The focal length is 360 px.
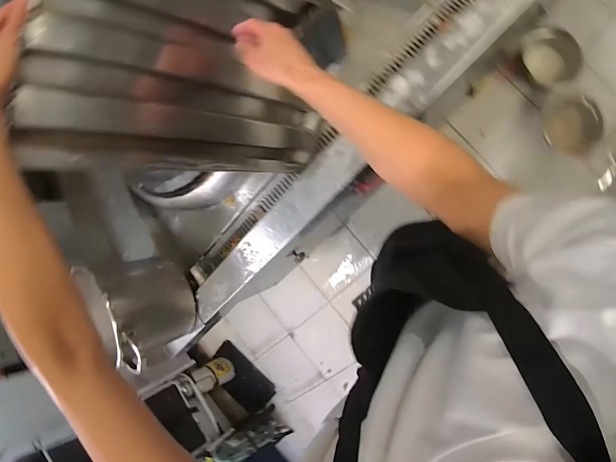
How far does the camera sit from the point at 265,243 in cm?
78.4

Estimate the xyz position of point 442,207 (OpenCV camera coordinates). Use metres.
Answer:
(0.142, -0.023, 0.358)

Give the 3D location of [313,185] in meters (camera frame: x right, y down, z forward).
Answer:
(0.010, -0.088, 0.685)

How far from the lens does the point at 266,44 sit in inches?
15.32

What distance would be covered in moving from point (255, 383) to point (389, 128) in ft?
6.31

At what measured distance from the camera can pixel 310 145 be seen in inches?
29.54

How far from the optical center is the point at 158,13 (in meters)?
0.42

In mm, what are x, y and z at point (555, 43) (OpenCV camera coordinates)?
(843, -610, 865)

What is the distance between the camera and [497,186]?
32.2 centimetres

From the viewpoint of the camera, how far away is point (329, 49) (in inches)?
24.83

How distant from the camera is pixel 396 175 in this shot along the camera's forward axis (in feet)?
1.24

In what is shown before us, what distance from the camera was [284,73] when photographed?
0.39 metres

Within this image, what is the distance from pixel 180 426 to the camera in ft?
4.70

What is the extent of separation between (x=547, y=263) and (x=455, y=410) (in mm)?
108
